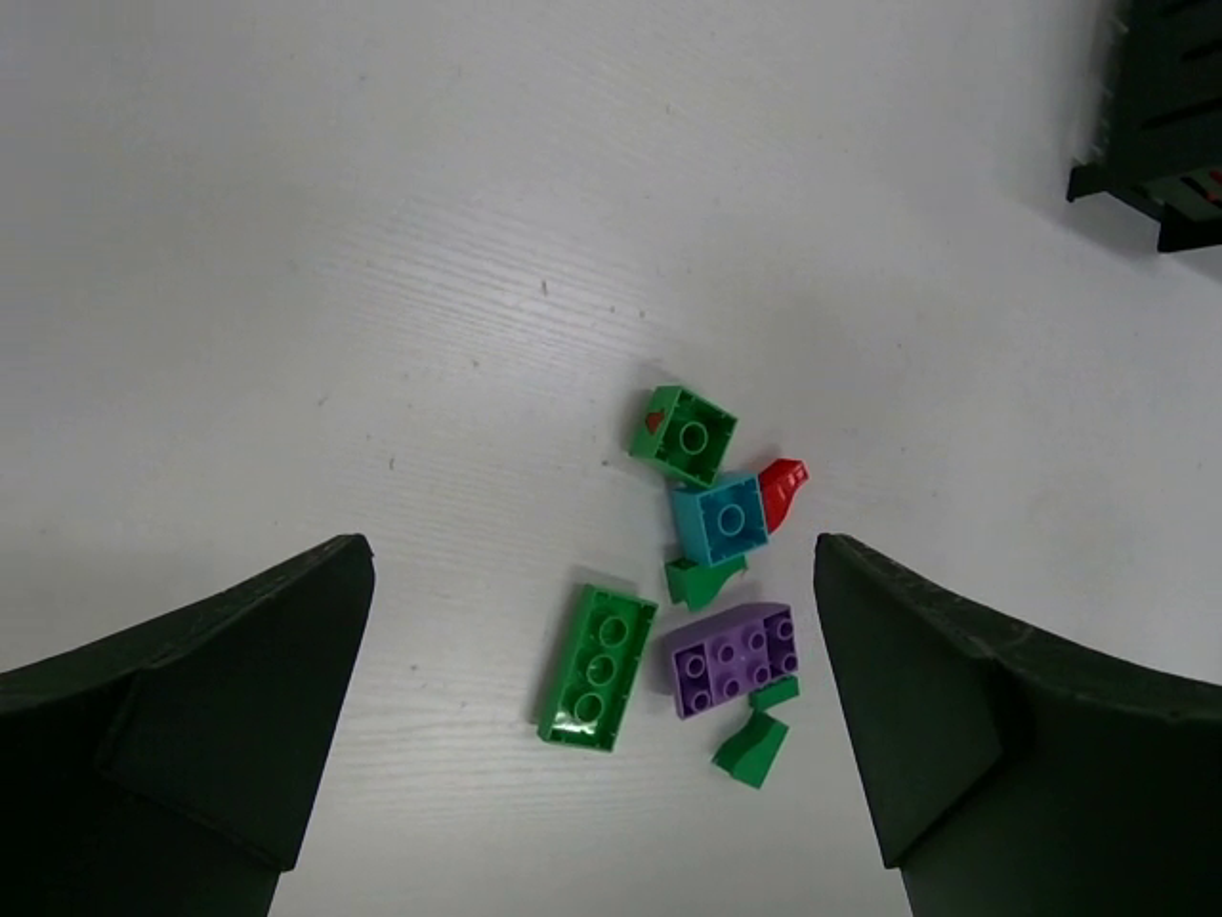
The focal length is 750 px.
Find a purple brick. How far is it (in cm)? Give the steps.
Position in the image: (732, 654)
Edge pixels: (717, 615), (746, 694)
Span in pixels = sqrt((746 - 717)^2 + (694 - 615)^2) = 84 px
True span ≈ 3.6 cm
Depth = focal length * true span / span in pixels = 750 * 3.6 / 84 = 32.1 cm
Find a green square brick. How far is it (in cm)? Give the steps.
Position in the image: (684, 430)
Edge pixels: (644, 418), (725, 453)
Span in pixels = sqrt((725 - 644)^2 + (453 - 418)^2) = 88 px
True span ≈ 3.6 cm
Depth = focal length * true span / span in pixels = 750 * 3.6 / 88 = 30.7 cm
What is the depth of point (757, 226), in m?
0.331
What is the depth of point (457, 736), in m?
0.287
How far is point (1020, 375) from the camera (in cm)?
42.2
